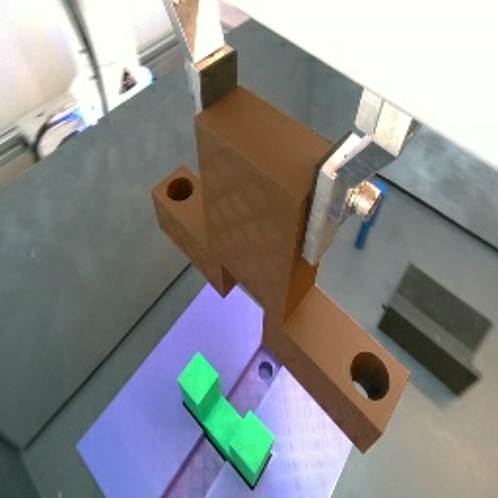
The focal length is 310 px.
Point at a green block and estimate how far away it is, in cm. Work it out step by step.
Position in the image: (251, 446)
Endpoints: (234, 439), (266, 457)
Apparent span = sqrt((266 - 234)^2 + (457 - 439)^2) = 37 px
Actual span ≈ 3.1 cm
Distance = focal length * actual span / apparent span = 310 * 3.1 / 37 = 26.0 cm
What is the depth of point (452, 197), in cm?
53.7
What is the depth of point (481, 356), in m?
0.427
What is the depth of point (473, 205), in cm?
52.2
